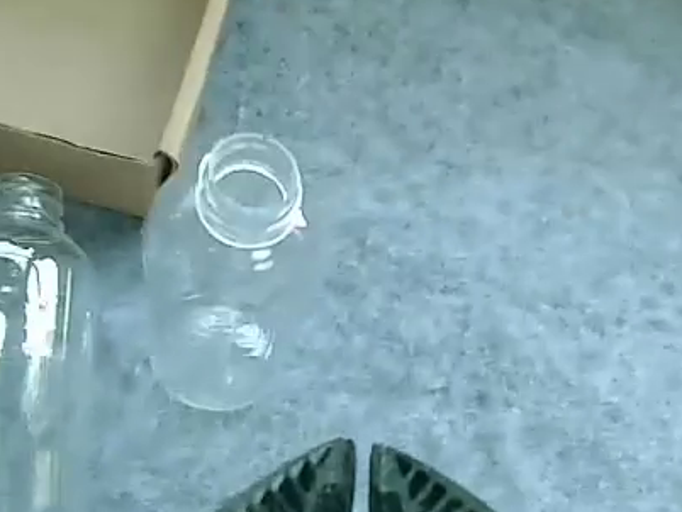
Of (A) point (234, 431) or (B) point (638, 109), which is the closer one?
(A) point (234, 431)

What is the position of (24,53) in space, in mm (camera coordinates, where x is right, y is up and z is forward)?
(-99, 64, 260)

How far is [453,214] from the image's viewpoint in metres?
0.280

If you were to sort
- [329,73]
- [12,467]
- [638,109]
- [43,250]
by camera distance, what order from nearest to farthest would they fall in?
[12,467] < [43,250] < [329,73] < [638,109]

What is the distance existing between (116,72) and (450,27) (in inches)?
5.25

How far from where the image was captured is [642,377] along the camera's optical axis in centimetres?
27.0

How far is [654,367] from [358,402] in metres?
0.115

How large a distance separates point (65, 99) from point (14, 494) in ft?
0.402

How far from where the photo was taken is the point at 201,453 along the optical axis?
22.3cm

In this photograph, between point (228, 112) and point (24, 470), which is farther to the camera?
point (228, 112)

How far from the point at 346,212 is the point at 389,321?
0.136ft

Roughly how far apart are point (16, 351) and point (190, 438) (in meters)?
0.053

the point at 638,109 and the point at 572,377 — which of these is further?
the point at 638,109

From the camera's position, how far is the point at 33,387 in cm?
22.0

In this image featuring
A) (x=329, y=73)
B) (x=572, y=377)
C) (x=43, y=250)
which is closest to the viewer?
(x=43, y=250)

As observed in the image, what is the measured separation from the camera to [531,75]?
1.049 feet

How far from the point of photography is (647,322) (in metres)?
0.281

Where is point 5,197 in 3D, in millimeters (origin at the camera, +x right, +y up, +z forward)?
(-94, 16, 229)

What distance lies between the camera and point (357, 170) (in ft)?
0.909

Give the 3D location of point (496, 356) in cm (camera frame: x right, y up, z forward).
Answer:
(5.3, -3.5, 25.9)

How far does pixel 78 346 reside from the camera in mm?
227

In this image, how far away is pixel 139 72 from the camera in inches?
10.56

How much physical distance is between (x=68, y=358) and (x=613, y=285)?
0.627 feet
